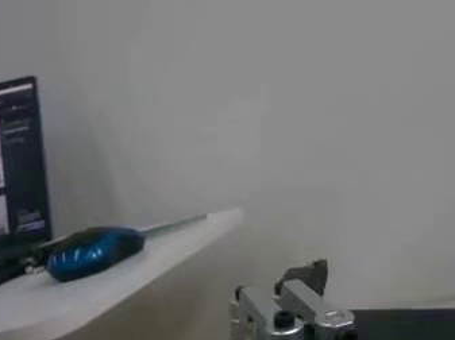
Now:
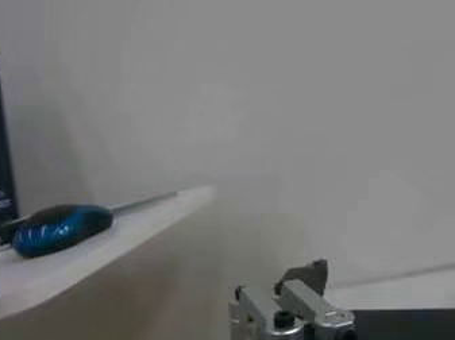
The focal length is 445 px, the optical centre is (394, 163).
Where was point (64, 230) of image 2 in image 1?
[96, 253]
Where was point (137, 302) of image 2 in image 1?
[164, 325]
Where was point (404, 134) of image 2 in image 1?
[435, 154]
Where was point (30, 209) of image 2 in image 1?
[63, 231]
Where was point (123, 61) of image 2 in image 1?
[156, 83]
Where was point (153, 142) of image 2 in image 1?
[183, 163]
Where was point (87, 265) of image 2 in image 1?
[119, 289]
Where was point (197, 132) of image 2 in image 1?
[227, 154]
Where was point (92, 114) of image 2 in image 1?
[125, 135]
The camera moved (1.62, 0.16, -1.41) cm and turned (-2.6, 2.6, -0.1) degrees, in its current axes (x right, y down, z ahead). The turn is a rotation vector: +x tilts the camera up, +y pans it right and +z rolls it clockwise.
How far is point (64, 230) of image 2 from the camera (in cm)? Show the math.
Match in image 1: (96, 253)
Lens distortion: too large to triangulate
Depth ≈ 41.0 cm
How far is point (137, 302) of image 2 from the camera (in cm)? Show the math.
Match in image 1: (164, 325)
Lens distortion: small
Without the rotation = (164, 325) rotated by (2.6, -2.6, 0.1) degrees = (141, 306)
Disparity in x = 141 − 137 = 4 px, too small to triangulate
Depth ≈ 73.2 cm
